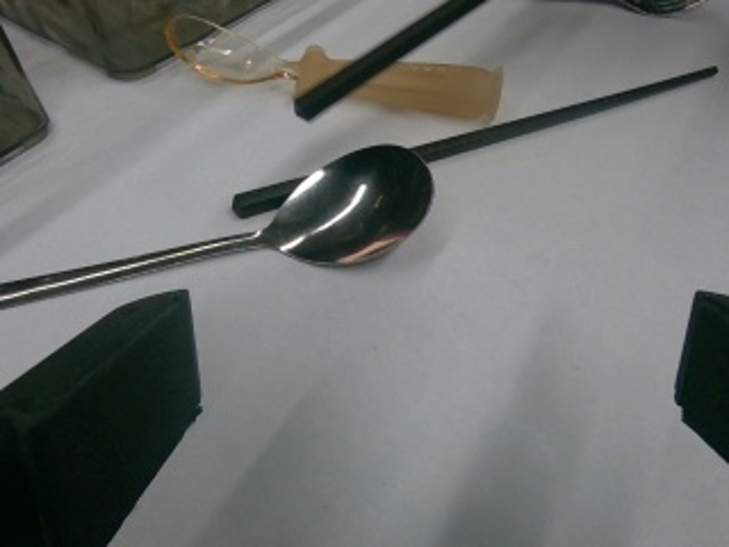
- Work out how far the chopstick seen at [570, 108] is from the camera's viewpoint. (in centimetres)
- 20.6 centimetres.
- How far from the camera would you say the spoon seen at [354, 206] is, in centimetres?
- 14.9 centimetres.
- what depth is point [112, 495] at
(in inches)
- 2.7 inches.
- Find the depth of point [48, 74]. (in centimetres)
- 19.7 centimetres.
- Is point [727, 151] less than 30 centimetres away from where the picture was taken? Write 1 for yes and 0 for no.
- 1
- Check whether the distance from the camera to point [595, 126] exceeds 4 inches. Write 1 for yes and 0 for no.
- 1
